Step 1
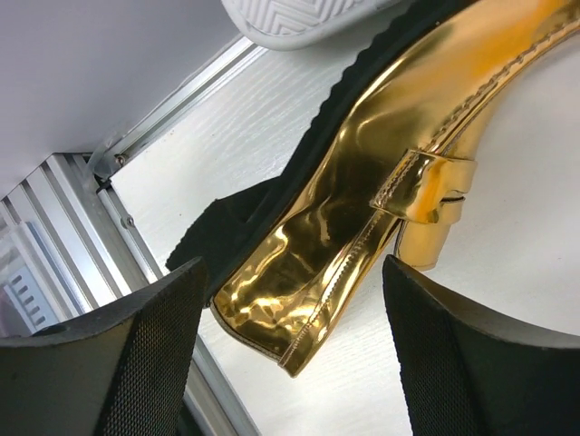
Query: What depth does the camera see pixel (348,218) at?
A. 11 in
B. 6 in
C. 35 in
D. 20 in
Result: B
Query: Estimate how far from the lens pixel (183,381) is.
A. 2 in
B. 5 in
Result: B
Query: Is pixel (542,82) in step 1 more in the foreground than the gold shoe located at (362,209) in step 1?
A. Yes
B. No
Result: B
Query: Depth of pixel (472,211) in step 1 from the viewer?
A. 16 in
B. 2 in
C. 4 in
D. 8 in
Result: D
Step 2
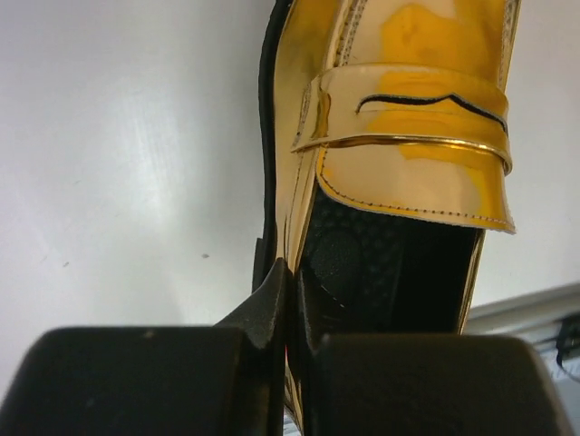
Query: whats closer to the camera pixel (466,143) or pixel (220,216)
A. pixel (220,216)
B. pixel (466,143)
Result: B
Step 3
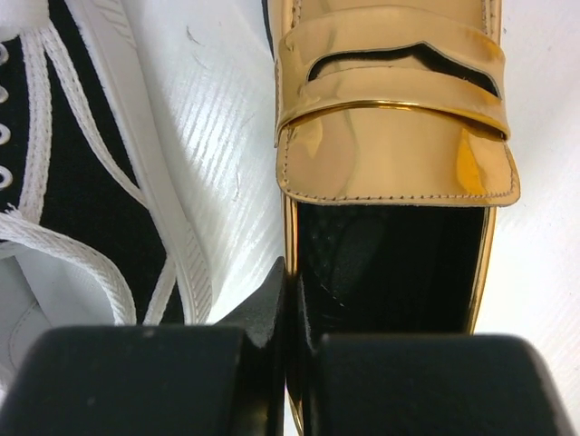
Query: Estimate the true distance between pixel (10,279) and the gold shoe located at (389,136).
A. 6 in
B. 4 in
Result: A
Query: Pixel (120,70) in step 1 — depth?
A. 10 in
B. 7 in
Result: A
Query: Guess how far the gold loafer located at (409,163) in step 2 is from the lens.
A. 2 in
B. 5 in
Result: B
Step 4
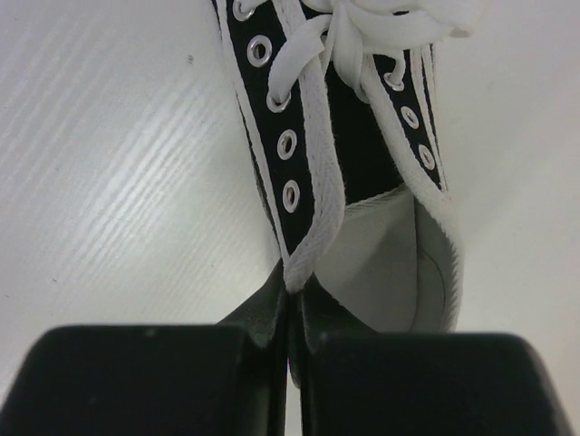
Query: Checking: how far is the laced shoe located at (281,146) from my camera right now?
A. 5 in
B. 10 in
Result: A
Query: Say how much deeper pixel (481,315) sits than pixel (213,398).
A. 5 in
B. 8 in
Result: B
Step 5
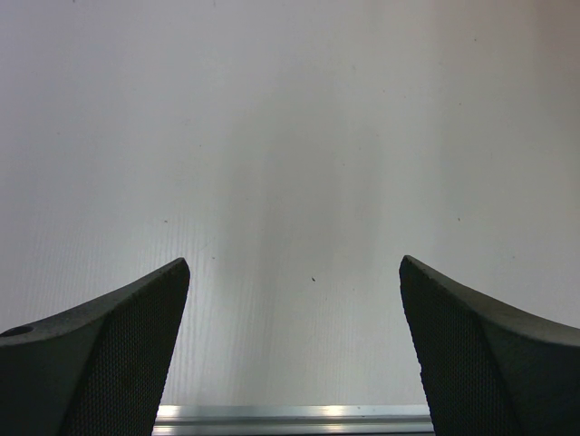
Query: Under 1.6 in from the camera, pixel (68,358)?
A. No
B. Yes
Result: A
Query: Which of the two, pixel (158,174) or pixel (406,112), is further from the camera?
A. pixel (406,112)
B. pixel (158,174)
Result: A
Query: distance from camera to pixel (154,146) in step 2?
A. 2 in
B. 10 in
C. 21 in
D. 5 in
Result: B
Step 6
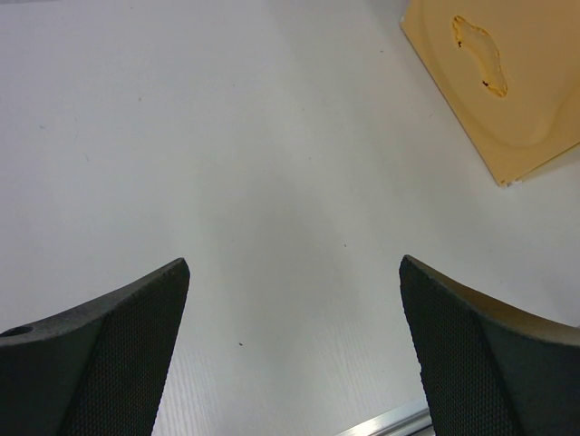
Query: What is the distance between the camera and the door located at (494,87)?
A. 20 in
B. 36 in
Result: A
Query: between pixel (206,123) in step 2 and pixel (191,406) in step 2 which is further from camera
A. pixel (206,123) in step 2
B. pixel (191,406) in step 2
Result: A
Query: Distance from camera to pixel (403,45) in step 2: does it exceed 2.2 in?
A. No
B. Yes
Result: B
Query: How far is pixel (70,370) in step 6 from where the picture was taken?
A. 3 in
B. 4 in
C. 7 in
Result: A
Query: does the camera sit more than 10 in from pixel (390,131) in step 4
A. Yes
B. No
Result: B
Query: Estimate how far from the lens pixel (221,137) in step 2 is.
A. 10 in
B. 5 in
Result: A
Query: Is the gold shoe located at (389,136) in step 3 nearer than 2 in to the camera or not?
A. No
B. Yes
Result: A
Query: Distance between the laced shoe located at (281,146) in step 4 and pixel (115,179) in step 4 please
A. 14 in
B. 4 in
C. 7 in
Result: B
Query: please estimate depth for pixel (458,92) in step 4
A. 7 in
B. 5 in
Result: A
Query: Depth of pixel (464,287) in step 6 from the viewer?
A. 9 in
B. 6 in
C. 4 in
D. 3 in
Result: C
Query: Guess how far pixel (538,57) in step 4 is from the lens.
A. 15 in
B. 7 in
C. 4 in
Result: B
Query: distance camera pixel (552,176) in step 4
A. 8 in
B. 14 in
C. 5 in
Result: A
